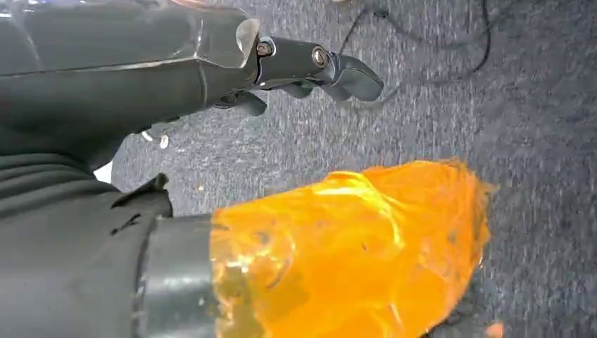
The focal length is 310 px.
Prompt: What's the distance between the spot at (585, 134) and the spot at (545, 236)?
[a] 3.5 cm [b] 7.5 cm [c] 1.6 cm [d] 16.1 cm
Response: d

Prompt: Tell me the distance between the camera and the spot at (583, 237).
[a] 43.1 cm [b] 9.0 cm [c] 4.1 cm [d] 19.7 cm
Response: a

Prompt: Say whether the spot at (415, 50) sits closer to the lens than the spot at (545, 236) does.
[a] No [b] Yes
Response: a

